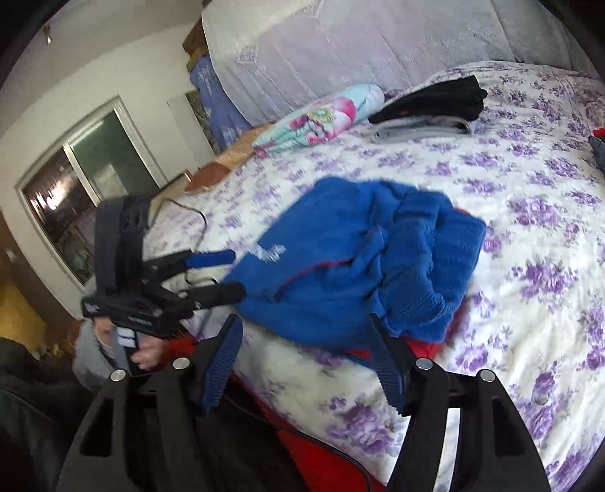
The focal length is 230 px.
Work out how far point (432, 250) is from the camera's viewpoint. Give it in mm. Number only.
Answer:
127
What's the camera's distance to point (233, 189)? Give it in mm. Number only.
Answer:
685
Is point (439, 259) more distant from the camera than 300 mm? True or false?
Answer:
false
